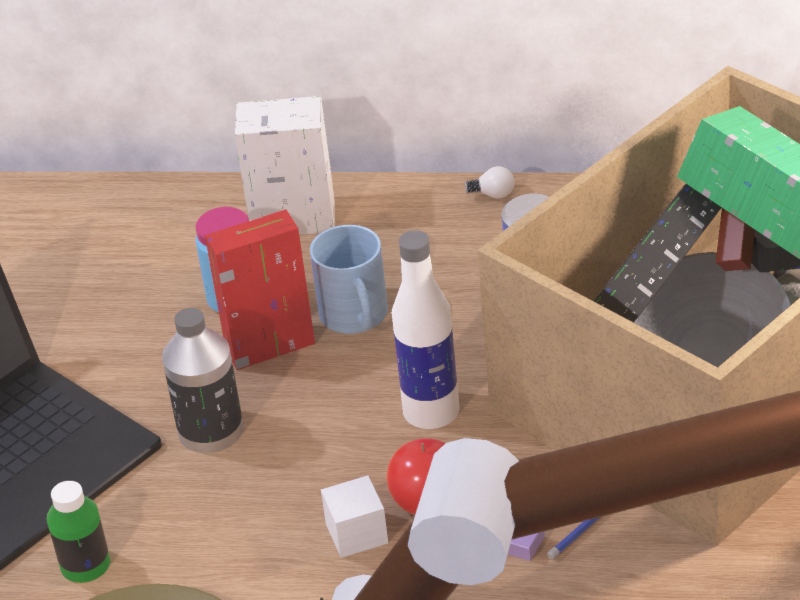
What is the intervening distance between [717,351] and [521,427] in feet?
0.728

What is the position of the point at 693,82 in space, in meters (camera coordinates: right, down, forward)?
(0.343, -0.254, 2.539)

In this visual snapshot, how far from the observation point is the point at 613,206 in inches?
89.48

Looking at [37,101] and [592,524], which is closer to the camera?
[592,524]

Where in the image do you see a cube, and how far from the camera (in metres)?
[354,516], 2.118 metres

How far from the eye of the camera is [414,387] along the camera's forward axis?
224.0 centimetres

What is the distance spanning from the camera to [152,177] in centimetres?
265.0

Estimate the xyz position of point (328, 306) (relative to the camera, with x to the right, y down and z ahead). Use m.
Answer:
(-0.078, 0.007, 2.385)

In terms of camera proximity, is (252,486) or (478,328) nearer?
(252,486)

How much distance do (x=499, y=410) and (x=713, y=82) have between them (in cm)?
42.2

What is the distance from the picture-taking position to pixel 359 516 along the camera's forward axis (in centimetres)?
211.9

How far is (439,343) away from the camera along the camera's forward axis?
2203 mm

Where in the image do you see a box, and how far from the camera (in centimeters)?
(658, 254), 218.7 centimeters

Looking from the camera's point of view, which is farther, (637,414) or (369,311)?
(369,311)

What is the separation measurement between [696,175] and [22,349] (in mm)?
754

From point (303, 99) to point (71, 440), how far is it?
48.5 cm

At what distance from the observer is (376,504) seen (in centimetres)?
212.8

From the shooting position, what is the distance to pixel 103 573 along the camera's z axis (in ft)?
7.071

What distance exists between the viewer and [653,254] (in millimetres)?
2185
